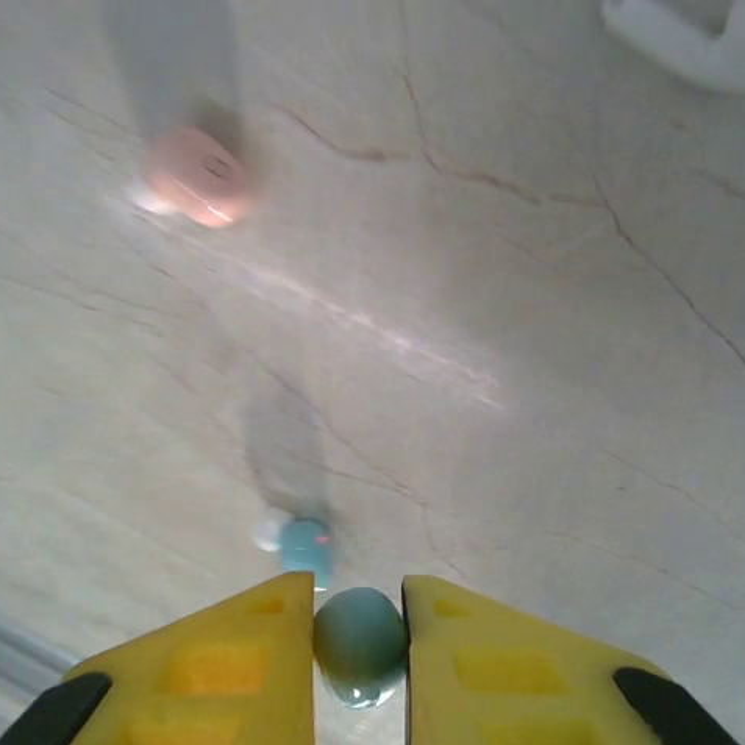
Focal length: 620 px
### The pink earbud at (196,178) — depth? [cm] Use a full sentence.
From the lens, the pink earbud at (196,178) is about 12 cm away.

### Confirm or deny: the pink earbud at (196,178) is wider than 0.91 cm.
yes

